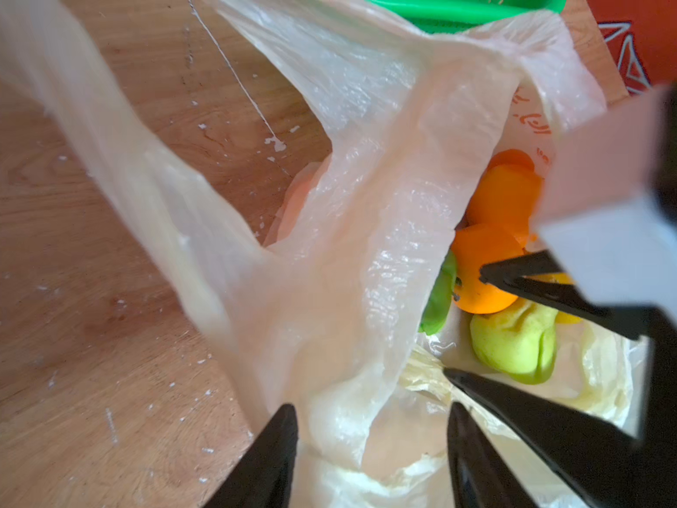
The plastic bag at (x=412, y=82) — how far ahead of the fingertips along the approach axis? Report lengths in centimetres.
10.5 cm
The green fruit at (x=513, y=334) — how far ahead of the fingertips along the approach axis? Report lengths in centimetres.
12.0 cm
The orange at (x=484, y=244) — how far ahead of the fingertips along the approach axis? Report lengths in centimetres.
14.8 cm
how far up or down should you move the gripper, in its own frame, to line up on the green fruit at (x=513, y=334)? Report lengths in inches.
2.9 in down
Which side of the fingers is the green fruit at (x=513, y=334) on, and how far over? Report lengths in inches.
4.6 in to the right
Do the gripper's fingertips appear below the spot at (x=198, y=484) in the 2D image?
no
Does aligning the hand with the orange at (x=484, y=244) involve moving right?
yes
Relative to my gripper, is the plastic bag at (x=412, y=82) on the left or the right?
right
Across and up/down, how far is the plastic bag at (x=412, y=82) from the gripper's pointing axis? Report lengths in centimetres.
2.3 cm to the right, then 9.3 cm up
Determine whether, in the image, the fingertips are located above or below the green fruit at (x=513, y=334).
below
